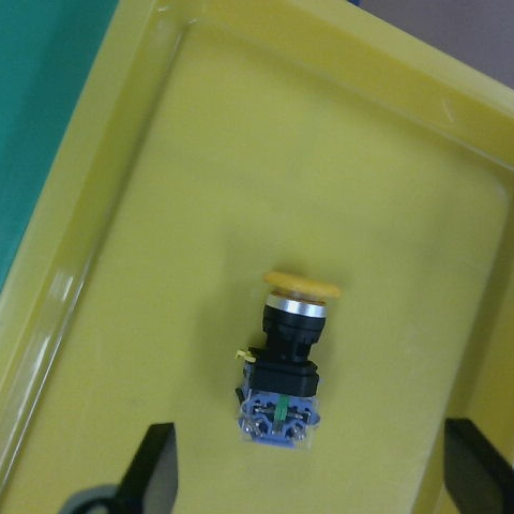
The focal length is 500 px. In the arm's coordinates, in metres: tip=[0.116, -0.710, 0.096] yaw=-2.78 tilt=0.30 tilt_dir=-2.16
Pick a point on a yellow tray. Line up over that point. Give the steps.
Yellow tray: at (248, 138)
Where the gripper would land: (264, 396)
Gap right in the picture: about -0.001 m
Gap up in the picture: about 0.121 m
Picture right, in the arm's axes = (cos(yaw), sin(yaw)) = (cos(-2.78), sin(-2.78)) = (-0.935, -0.354)
Picture up, in the arm's axes = (-sin(yaw), cos(yaw)) = (0.354, -0.935)
Move = gap right * picture right + gap up * picture up = -0.001 * (-0.935, -0.354) + 0.121 * (0.354, -0.935) = (0.044, -0.113) m
New position = tip + move = (0.116, -0.710) + (0.044, -0.113) = (0.160, -0.823) m
Distance to move = sqrt(0.044^2 + (-0.113)^2) = 0.121 m
Lined up already (within 0.02 m)? 0.121 >= 0.02, so no
